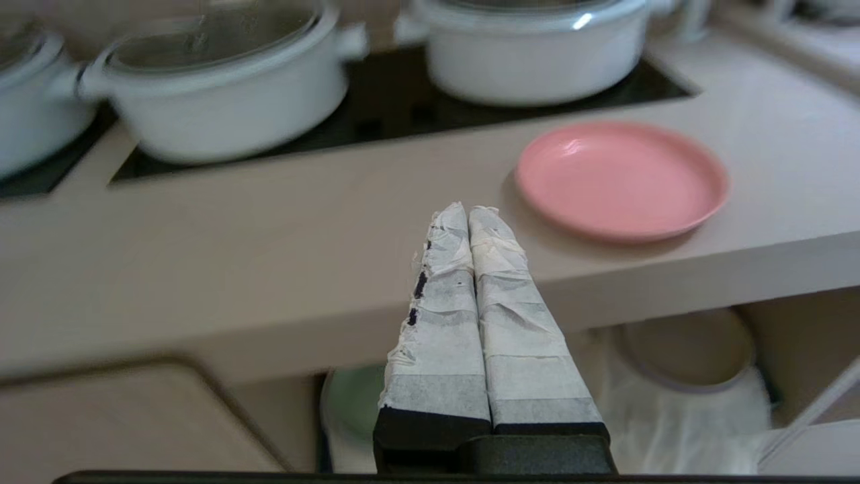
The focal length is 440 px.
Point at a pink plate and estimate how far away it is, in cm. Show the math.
Pixel: (622, 180)
Edge pixels: (516, 174), (728, 189)
Apparent size = sqrt((728 - 516)^2 + (189 - 174)^2) = 213 px
True size: about 18.9 cm
Distance from the camera = focal length * true size / apparent size = 440 * 18.9 / 213 = 39.0 cm
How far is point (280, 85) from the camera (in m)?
0.50
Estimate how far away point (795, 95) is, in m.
0.52
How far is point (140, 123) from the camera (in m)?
0.54
